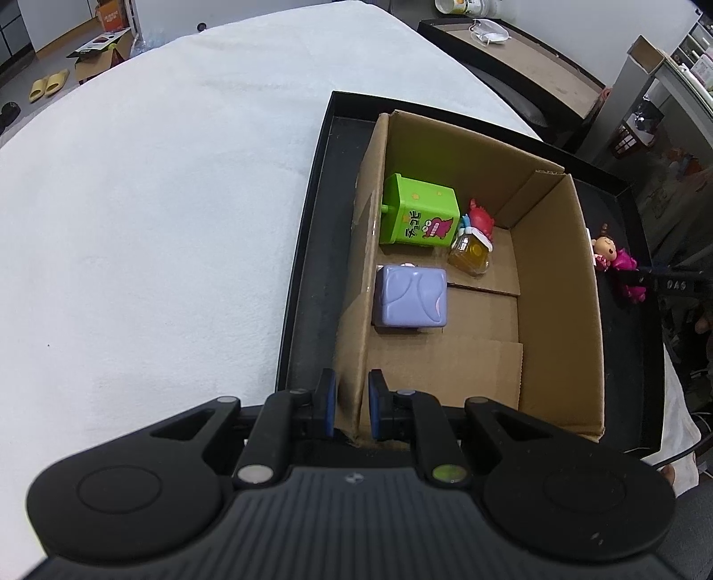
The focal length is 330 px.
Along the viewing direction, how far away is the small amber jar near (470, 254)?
9.7 inches.
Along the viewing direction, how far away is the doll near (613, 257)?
11.3 inches.
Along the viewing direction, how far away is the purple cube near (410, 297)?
8.1 inches.
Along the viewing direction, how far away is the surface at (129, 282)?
9.1 inches.
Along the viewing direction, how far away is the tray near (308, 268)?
10.1 inches.
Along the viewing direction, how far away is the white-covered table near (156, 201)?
10.3 inches.
